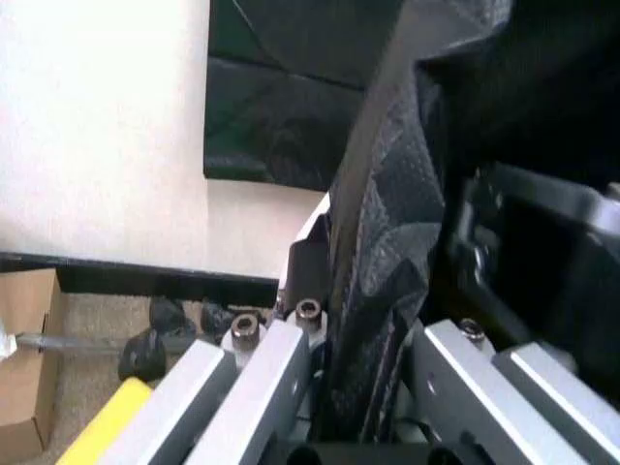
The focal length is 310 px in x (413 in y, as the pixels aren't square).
What's the length of the vector from point 271,292 to point 24,39? Measure in cm. Format: JSON
Answer:
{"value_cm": 41.6}
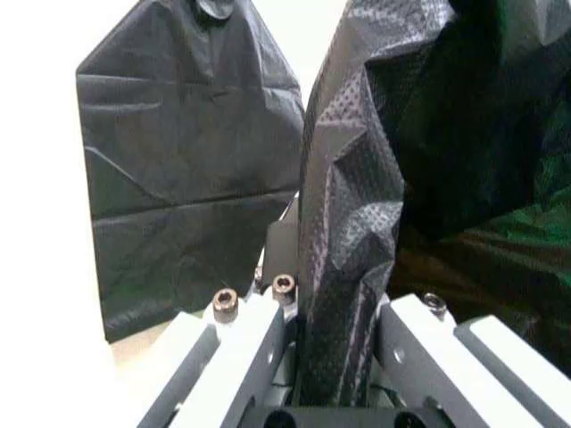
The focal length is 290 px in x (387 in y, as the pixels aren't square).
What's the length of the vector from point 86,167 to point 271,352? Measure in cm. Format: JSON
Answer:
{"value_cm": 33.4}
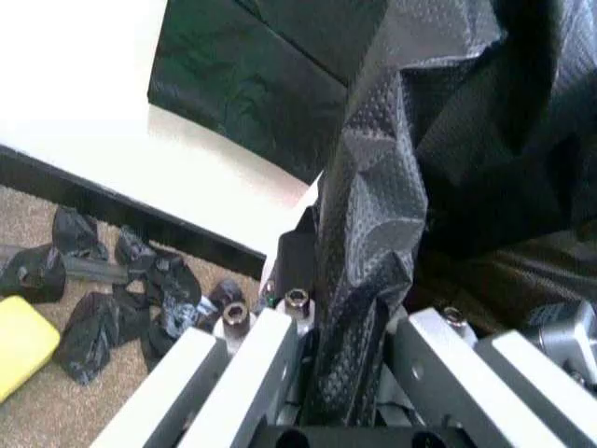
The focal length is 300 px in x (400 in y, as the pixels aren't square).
What's the length of the vector from point 415,364 to point 76,269? Measure in cm. Format: JSON
Answer:
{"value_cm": 46.5}
